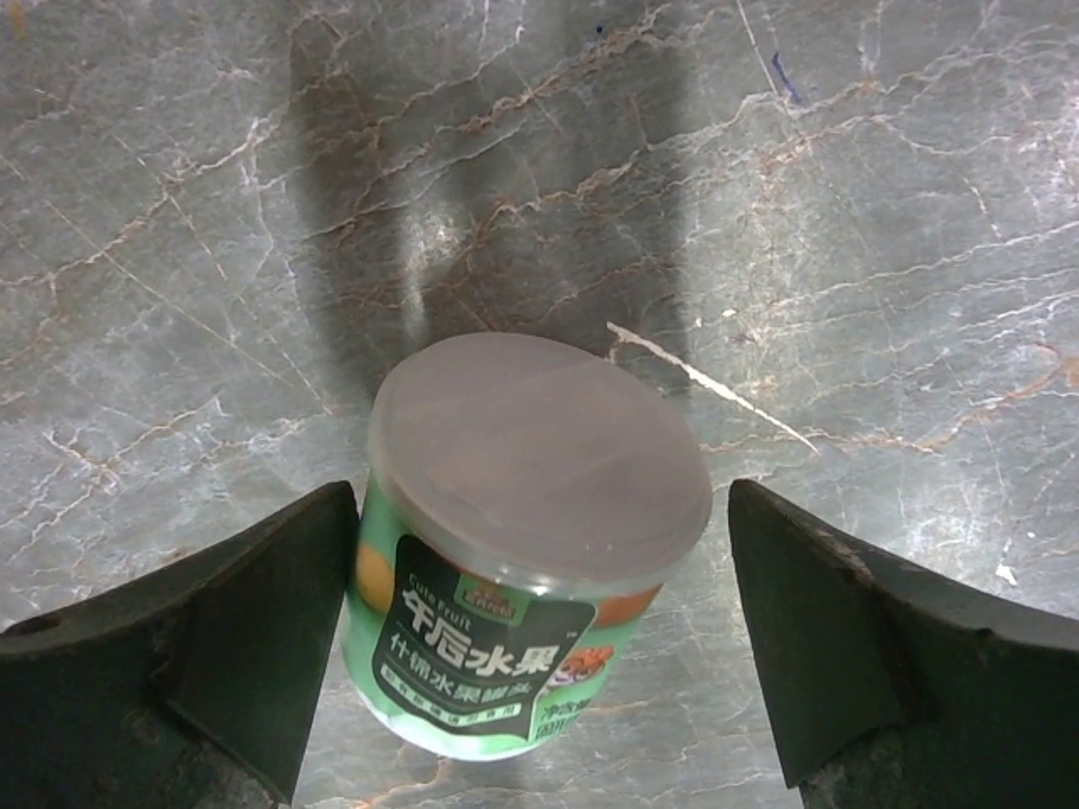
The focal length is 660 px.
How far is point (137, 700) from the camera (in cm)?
7.0
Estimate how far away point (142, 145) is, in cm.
13.3
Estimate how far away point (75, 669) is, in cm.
6.2
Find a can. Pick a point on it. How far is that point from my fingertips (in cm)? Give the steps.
Where the fingertips would meet: pixel (539, 488), depth ~ 14.9 cm
Can: pixel (536, 501), depth ~ 10.9 cm
Ahead = object depth - fingertip depth = 10.9 - 14.9 = -4.0 cm
Right of the fingertips ~ 0.0 cm
Down from the fingertips ~ -0.3 cm
Distance = sqrt(ahead**2 + right**2 + down**2) = sqrt((-4.0)**2 + 0.0**2 + (-0.3)**2) = 4.0 cm
